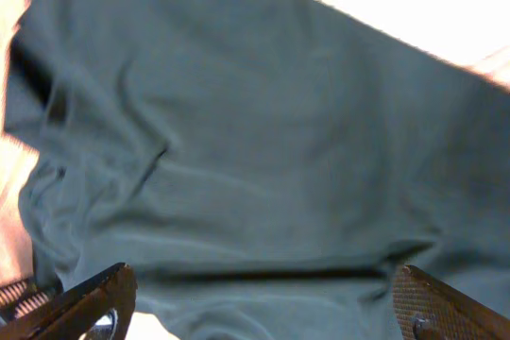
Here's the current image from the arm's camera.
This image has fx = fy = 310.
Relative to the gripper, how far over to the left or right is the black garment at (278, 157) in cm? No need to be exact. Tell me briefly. From here, 1cm to the right.
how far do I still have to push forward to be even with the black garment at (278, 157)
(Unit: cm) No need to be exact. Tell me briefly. Approx. 14cm.
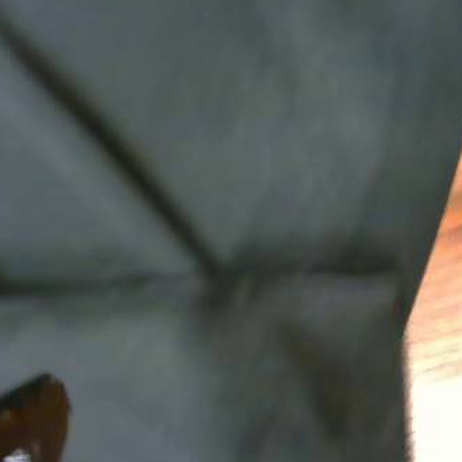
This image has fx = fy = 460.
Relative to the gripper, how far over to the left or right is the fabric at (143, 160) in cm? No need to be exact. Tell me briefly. From here, 5cm to the left.
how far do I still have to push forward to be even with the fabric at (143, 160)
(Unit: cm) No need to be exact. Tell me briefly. Approx. 9cm.
